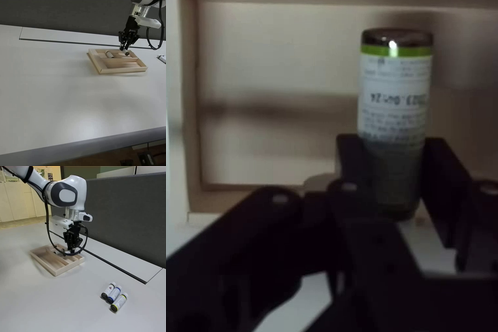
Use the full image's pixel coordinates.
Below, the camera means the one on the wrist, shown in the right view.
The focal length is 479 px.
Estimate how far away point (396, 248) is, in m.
0.095
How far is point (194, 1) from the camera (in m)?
0.187
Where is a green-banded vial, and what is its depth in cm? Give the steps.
Location: (395, 80)
Opposite edges: (357, 122), (425, 125)
Apparent span = √((425 - 357)² + (125 - 122)²) = 68 px
Actual span ≈ 2.3 cm
Distance = focal length × actual span / apparent span = 479 × 2.3 / 68 = 16.2 cm
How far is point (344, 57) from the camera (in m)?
0.199
